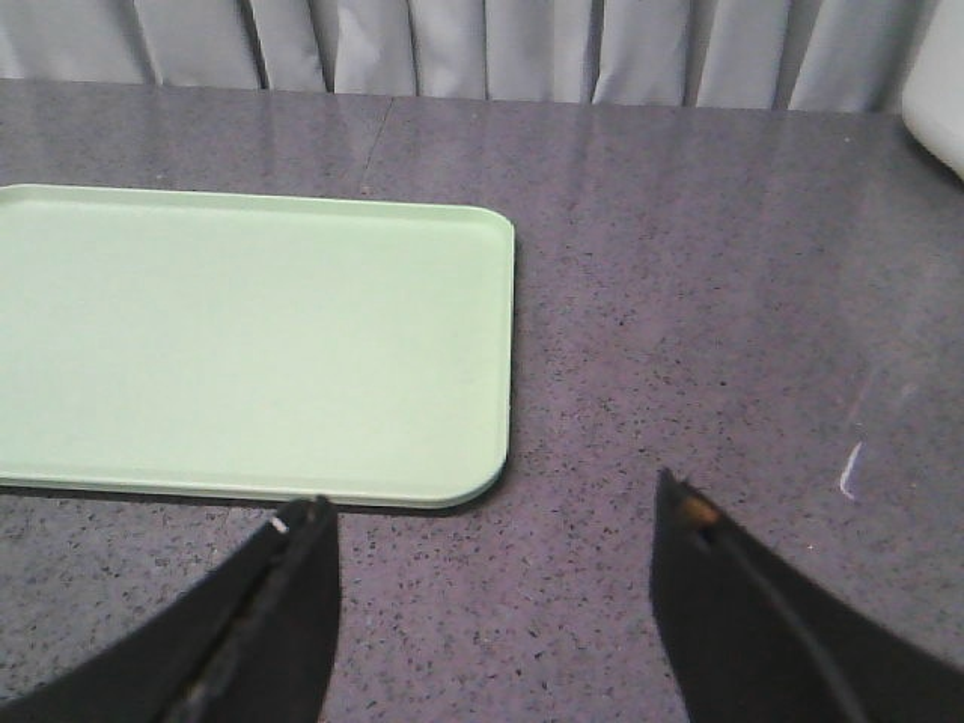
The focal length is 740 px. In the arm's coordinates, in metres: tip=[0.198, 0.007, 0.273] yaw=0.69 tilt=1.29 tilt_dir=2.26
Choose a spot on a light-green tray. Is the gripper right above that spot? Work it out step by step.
Light-green tray: at (219, 345)
Spot straight below the gripper: below the picture
Gap right in the picture ~ -0.149 m
Gap up in the picture ~ 0.254 m
Picture right, in the arm's axes = (cos(yaw), sin(yaw)) = (cos(0.69), sin(0.69)) = (0.771, 0.637)
Picture up, in the arm's axes = (-sin(yaw), cos(yaw)) = (-0.637, 0.771)
Move = gap right * picture right + gap up * picture up = -0.149 * (0.771, 0.637) + 0.254 * (-0.637, 0.771) = (-0.277, 0.101) m
Target = tip + move = (0.198, 0.007) + (-0.277, 0.101) = (-0.079, 0.108) m
Length of the move = sqrt((-0.277)**2 + 0.101**2) = 0.295 m
Lined up (within 0.02 m)? 0.295 >= 0.02, so no
